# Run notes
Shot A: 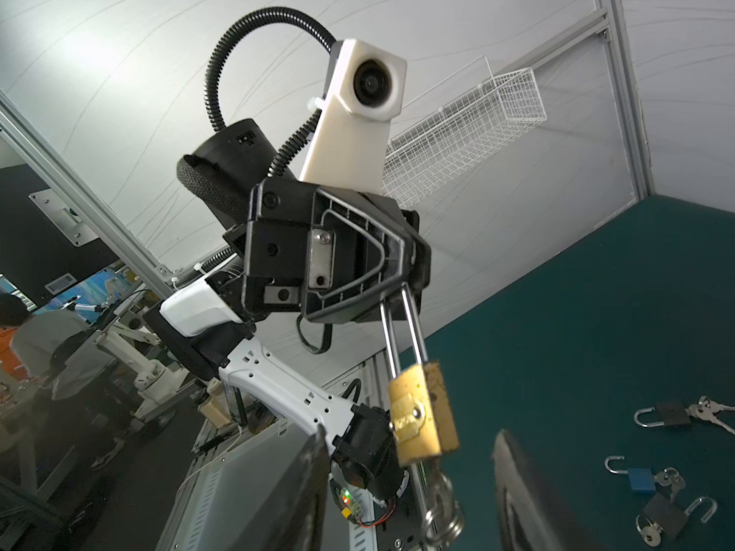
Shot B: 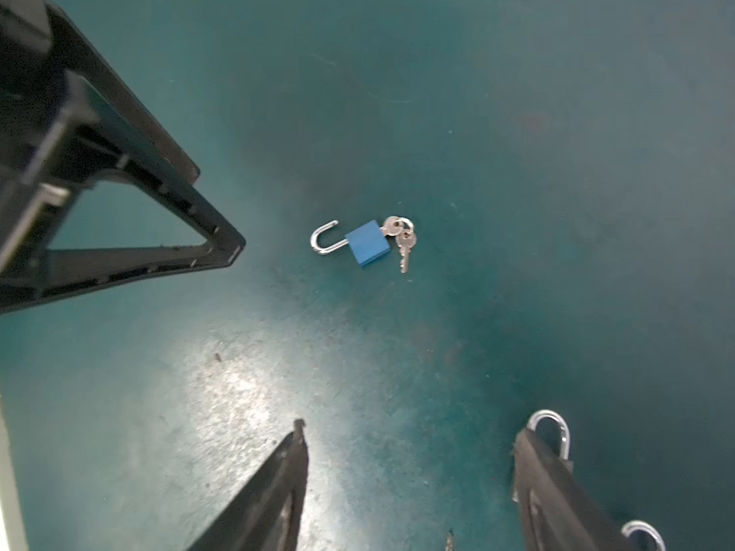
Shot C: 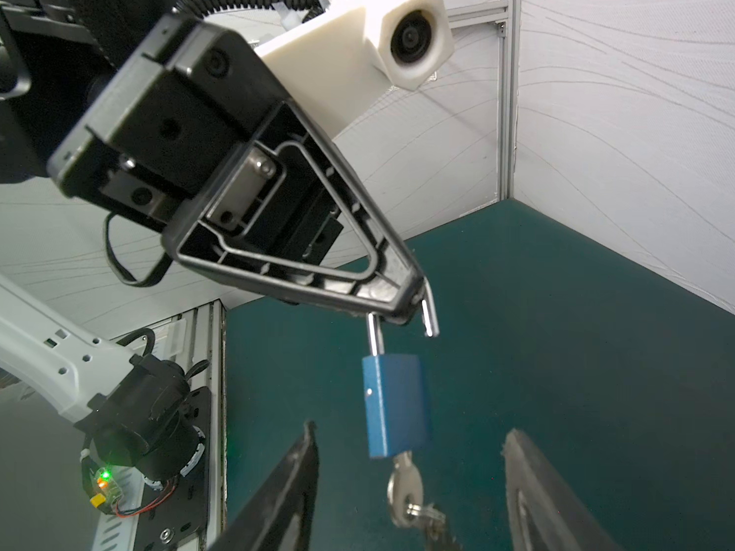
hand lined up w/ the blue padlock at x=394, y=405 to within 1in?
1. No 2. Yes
2. Yes
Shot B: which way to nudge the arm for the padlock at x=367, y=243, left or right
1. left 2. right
1. left
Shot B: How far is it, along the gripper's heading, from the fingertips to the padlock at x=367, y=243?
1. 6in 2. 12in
1. 6in
